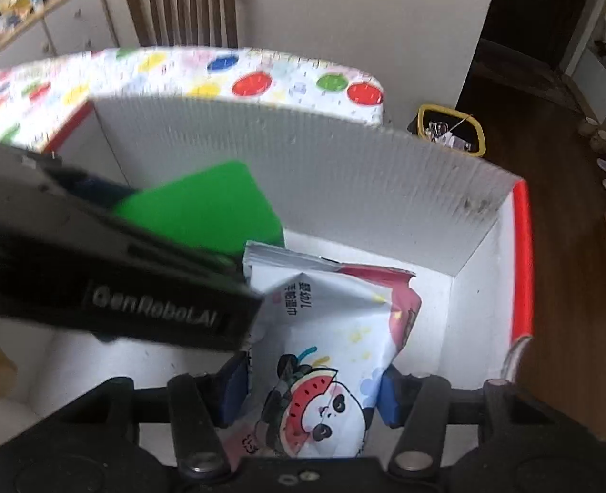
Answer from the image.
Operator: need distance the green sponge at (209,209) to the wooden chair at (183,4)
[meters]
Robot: 1.160 m
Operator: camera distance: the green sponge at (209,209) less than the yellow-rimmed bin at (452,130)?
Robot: Yes
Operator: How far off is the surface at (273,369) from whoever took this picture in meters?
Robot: 0.127 m
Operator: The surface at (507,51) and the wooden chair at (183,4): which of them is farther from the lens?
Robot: The surface at (507,51)
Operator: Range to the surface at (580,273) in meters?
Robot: 1.085 m
